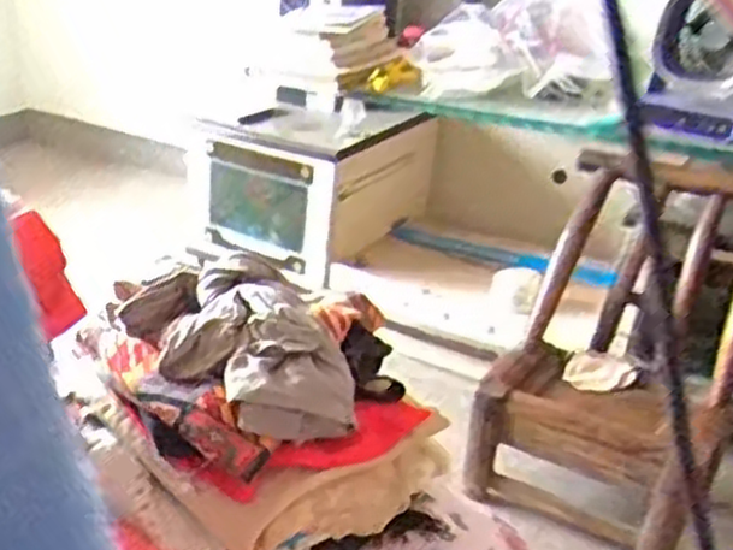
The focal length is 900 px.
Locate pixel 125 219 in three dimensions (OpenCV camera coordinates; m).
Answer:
(-0.626, -0.147, 2.317)

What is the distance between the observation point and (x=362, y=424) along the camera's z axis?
63.9 centimetres

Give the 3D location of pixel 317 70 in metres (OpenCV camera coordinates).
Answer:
(-0.109, -0.400, 1.896)

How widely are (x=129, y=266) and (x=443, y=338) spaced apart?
84.6cm

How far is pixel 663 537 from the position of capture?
145.3 centimetres

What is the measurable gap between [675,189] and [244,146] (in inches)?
36.83

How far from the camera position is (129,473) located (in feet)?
2.076

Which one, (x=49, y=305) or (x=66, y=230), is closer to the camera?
(x=49, y=305)

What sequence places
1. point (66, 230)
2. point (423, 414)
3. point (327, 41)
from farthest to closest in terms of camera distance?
1. point (66, 230)
2. point (327, 41)
3. point (423, 414)

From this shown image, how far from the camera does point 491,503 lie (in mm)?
1602

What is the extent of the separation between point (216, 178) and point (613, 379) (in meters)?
1.040

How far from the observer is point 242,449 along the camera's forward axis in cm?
56.9

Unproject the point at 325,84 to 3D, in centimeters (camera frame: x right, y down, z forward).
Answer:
(-9.4, -37.9, 193.4)

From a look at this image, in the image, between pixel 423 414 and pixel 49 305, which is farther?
pixel 423 414

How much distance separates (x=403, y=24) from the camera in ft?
7.719

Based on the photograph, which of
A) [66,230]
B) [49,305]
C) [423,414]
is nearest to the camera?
[49,305]

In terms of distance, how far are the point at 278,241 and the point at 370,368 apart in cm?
154.3

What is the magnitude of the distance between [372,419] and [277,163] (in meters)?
1.478

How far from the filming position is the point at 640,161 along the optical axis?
158.1 centimetres

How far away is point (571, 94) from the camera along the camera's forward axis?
191.6 centimetres

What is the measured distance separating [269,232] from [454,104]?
1.830 feet

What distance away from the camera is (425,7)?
2246 mm

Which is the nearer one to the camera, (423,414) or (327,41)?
(423,414)
